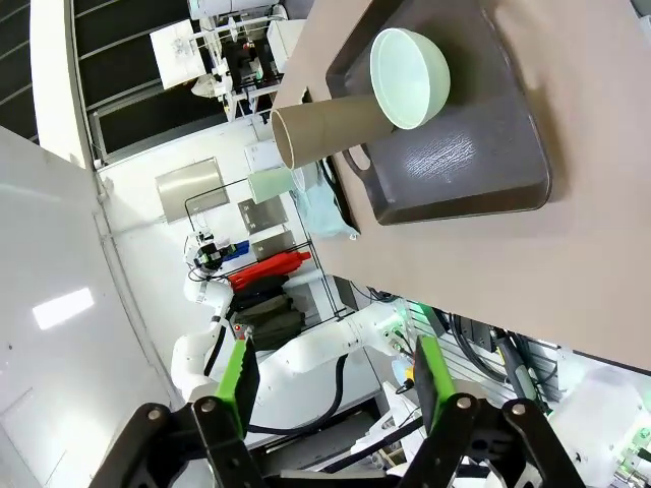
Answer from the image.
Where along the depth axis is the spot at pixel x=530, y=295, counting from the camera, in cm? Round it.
About 37 centimeters
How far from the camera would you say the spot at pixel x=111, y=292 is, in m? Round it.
About 3.60 meters
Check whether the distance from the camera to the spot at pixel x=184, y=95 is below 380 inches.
Yes
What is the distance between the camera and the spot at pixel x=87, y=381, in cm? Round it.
About 240 centimeters
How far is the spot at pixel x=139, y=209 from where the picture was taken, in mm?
About 4104 millimeters
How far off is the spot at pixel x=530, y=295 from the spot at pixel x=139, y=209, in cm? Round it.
About 456 centimeters
